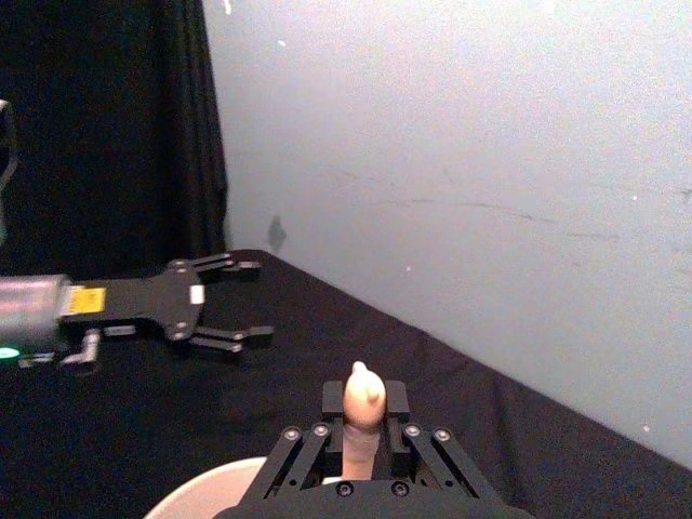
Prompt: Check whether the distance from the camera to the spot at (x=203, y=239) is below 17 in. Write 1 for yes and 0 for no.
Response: 0

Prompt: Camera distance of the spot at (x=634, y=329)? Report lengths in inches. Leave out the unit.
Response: 14.2

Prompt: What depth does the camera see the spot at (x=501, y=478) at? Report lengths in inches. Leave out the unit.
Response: 13.1

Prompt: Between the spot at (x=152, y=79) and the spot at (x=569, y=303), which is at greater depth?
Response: spot at (x=152, y=79)

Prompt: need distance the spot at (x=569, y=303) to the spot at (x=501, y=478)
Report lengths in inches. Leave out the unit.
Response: 6.8

